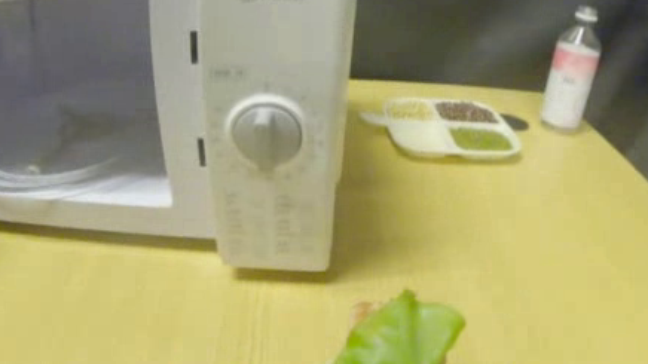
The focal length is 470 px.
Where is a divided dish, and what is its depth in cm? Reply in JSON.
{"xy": [451, 127], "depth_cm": 56.6}
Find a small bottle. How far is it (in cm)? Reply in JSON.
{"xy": [571, 72], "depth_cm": 55.8}
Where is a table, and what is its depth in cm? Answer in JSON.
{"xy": [611, 272], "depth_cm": 37.8}
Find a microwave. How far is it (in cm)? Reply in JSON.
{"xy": [121, 94], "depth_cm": 32.0}
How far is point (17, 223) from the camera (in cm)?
35.0
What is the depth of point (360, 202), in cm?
43.6
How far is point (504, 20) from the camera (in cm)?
66.2
